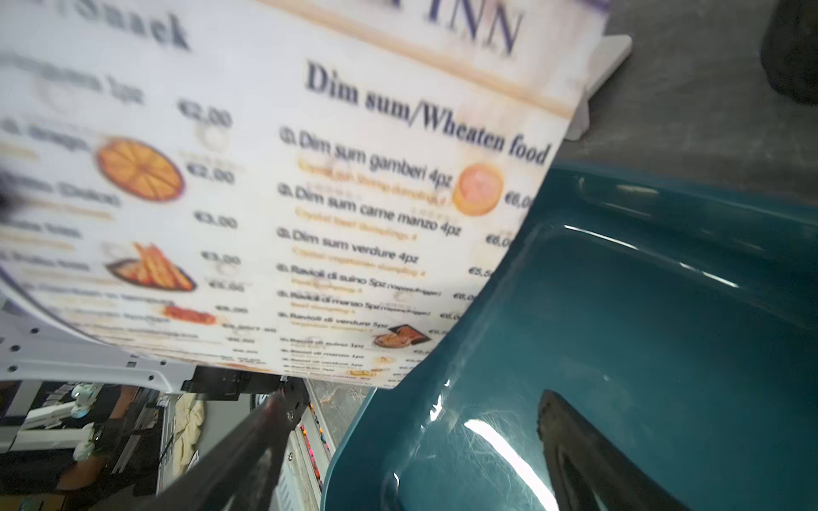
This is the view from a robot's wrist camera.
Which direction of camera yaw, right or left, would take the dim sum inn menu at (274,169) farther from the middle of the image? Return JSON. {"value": "right"}
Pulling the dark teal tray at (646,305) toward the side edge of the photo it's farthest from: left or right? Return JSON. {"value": "left"}
